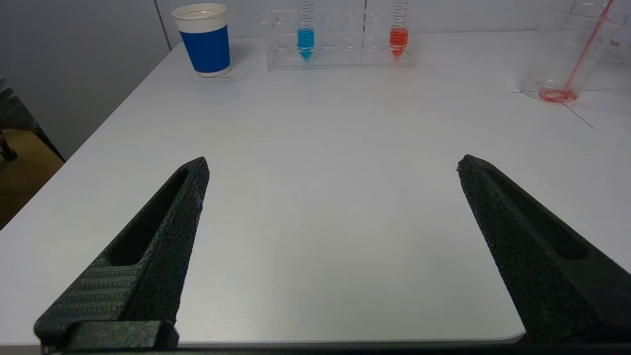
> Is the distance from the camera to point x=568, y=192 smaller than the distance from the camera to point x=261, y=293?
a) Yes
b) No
b) No
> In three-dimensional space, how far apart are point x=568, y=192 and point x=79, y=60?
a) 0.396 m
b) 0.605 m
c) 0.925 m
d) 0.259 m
c) 0.925 m
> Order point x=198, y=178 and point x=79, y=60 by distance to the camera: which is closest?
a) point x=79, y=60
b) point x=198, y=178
b) point x=198, y=178
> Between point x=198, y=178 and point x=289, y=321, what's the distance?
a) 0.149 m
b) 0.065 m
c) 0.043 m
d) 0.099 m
a) 0.149 m
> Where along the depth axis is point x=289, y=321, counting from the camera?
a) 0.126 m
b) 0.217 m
b) 0.217 m
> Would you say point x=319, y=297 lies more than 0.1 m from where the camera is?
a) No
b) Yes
b) Yes
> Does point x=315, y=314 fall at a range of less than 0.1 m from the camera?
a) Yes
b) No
b) No
